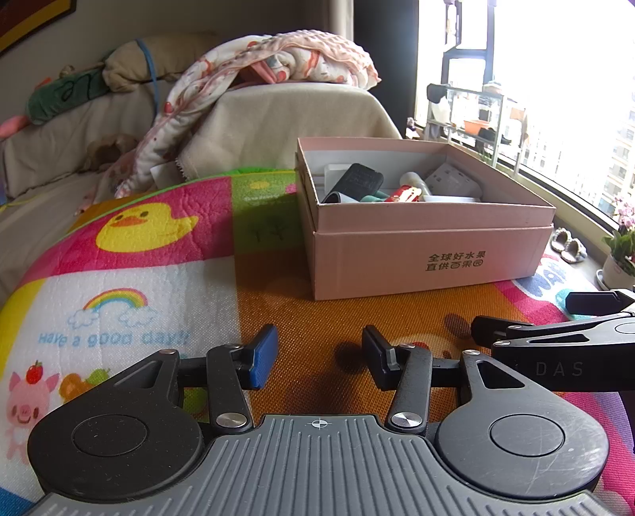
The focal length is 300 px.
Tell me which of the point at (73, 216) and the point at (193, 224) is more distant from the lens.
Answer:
The point at (73, 216).
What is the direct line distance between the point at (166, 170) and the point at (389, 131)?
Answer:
~14.4 inches.
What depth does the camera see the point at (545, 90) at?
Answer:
~58.3 inches.
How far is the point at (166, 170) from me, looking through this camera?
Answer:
~16.3 inches.
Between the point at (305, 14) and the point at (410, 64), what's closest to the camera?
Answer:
The point at (305, 14).
